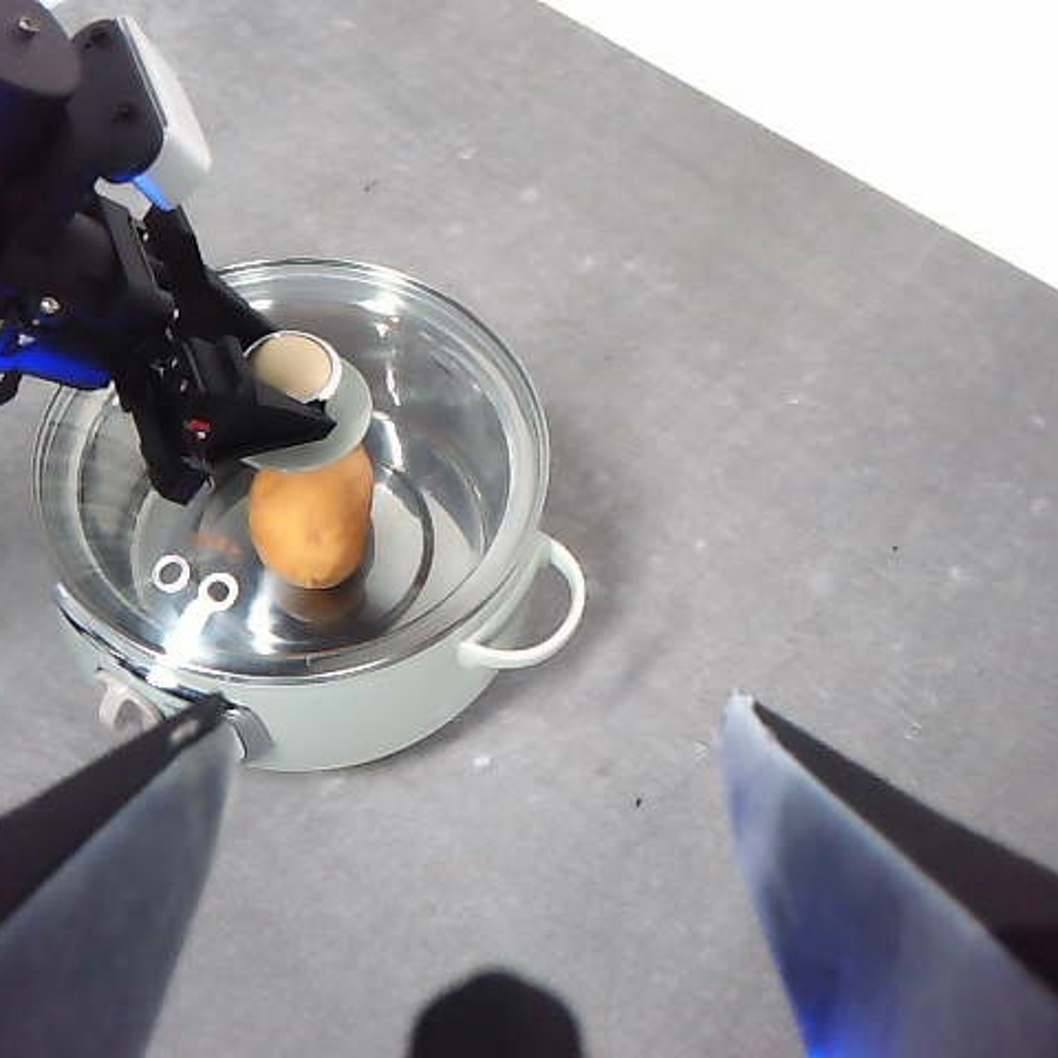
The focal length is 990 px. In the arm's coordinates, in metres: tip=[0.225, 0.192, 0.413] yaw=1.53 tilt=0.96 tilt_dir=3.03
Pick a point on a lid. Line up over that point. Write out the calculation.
Lid: at (177, 594)
Where the gripper would land: (376, 1055)
Error right in the image ≈ -0.108 m
Error up in the image ≈ 0.179 m
Image right, in the arm's axes = (cos(yaw), sin(yaw)) = (cos(1.53), sin(1.53)) = (0.041, 0.999)
Image up, in the arm's axes = (-sin(yaw), cos(yaw)) = (-0.999, 0.041)
Move = error right * image right + error up * image up = -0.108 * (0.041, 0.999) + 0.179 * (-0.999, 0.041) = (-0.183, -0.101) m
Target = tip + move = (0.225, 0.192) + (-0.183, -0.101) = (0.042, 0.091) m
Length of the move = sqrt((-0.183)^2 + (-0.101)^2) = 0.209 m
Lined up before the move (within 0.02 m)? 0.209 >= 0.02, so no
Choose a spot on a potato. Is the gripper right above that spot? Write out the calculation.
Potato: at (309, 516)
Where the gripper would land: (376, 1055)
Error right in the image ≈ -0.051 m
Error up in the image ≈ 0.223 m
Image right, in the arm's axes = (cos(yaw), sin(yaw)) = (cos(1.53), sin(1.53)) = (0.041, 0.999)
Image up, in the arm's axes = (-sin(yaw), cos(yaw)) = (-0.999, 0.041)
Move = error right * image right + error up * image up = -0.051 * (0.041, 0.999) + 0.223 * (-0.999, 0.041) = (-0.225, -0.042) m
Target = tip + move = (0.225, 0.192) + (-0.225, -0.042) = (0.000, 0.150) m
Length of the move = sqrt((-0.225)^2 + (-0.042)^2) = 0.229 m
Lined up (within 0.02 m)? 0.229 >= 0.02, so no
